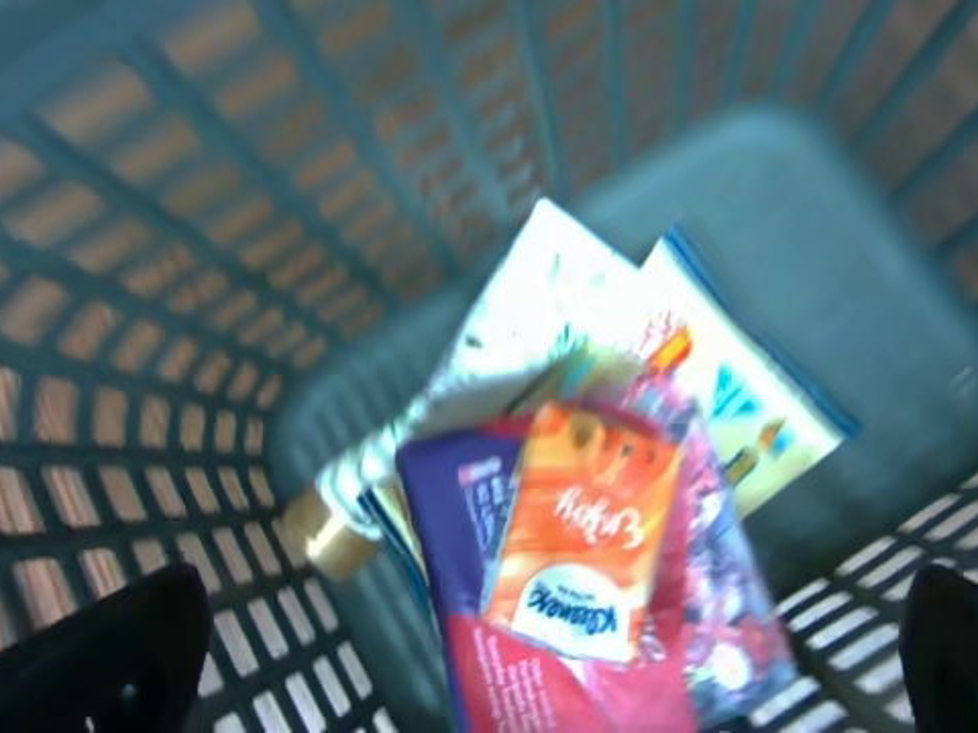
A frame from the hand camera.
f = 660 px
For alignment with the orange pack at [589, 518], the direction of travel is right.
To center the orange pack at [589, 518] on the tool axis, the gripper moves 16 mm right and 71 mm down.
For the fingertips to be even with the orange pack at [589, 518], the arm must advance 107 mm.
